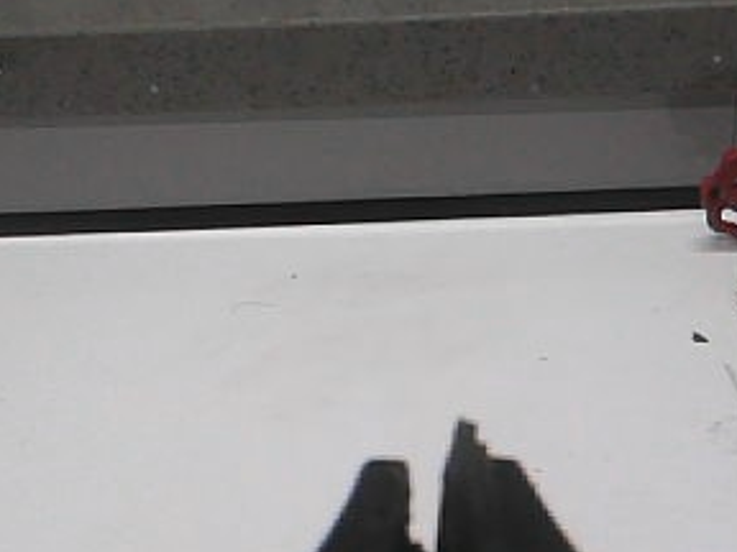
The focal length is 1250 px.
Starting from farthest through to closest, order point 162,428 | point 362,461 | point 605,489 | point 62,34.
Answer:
point 62,34 → point 162,428 → point 362,461 → point 605,489

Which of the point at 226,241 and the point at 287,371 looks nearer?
the point at 287,371

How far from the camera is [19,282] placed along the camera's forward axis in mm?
557

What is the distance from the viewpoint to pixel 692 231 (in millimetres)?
545

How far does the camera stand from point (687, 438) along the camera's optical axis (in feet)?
1.36

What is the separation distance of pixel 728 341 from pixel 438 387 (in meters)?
0.11

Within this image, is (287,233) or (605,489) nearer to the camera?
(605,489)

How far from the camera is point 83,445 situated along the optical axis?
443mm

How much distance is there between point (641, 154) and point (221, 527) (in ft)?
0.90

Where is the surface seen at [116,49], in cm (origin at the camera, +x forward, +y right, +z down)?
(55.5, -10.9, -9.9)

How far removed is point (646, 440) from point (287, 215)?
236 mm

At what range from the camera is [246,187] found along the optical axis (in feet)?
1.94

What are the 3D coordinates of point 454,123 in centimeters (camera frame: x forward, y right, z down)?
(56.5, 3.9, -6.9)

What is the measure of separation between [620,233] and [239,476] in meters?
0.22

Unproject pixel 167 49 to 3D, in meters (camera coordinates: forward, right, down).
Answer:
(0.553, -0.087, -0.099)

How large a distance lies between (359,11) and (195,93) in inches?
3.21

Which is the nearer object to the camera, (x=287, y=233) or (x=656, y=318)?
(x=656, y=318)

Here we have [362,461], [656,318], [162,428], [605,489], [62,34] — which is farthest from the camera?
[62,34]

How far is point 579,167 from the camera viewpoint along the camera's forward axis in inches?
22.47

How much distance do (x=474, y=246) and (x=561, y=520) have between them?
0.19m

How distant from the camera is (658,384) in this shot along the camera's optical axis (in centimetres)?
44.3

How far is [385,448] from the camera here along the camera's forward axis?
0.42m

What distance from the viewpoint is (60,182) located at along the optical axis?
1.954 feet
